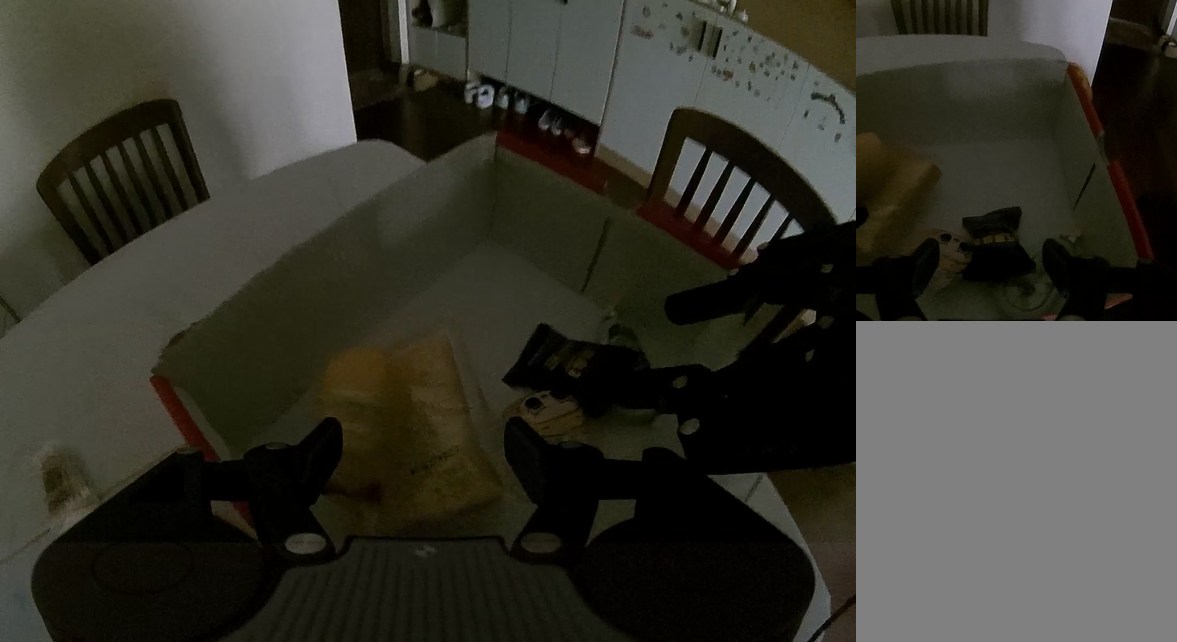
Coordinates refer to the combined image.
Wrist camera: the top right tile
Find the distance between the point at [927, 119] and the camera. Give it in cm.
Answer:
About 28.0 centimetres
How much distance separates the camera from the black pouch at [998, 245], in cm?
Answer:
About 20.9 centimetres
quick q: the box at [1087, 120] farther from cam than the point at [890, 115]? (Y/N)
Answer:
N
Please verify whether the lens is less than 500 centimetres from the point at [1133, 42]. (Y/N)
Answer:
Y
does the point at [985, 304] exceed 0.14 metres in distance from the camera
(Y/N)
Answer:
Y
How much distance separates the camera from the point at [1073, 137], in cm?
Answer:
About 25.2 centimetres
